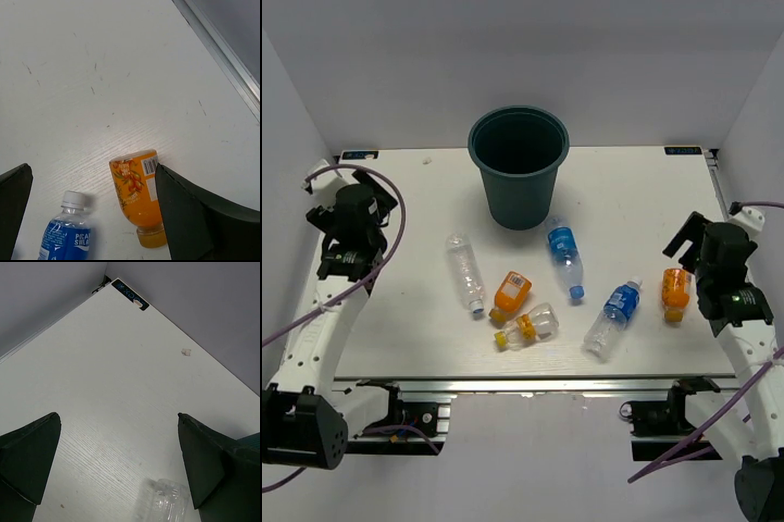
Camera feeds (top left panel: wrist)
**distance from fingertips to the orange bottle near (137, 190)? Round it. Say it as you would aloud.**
Thirteen centimetres

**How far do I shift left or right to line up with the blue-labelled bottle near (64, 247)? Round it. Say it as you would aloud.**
Left: four centimetres

